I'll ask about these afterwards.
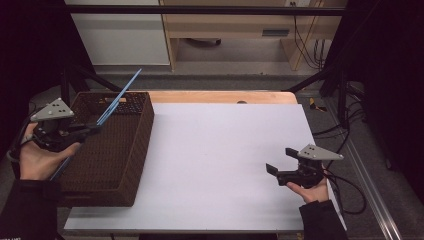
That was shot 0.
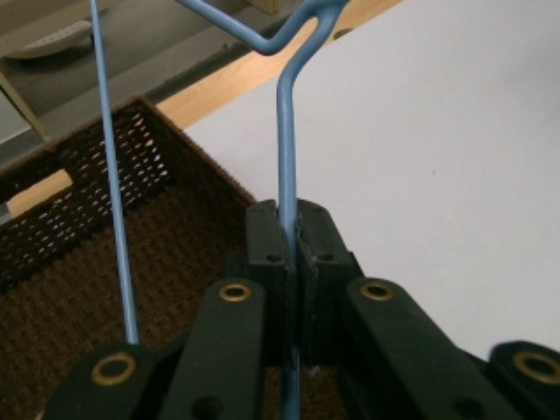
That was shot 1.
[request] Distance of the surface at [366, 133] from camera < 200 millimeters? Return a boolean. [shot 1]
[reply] False
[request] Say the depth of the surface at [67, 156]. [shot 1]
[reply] 319 millimeters
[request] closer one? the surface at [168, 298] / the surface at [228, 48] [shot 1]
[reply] The surface at [168, 298]
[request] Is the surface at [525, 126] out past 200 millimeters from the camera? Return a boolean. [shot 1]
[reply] True
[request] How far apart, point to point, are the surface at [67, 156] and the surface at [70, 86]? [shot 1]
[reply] 1428 millimeters
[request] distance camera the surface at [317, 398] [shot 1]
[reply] 284 millimeters
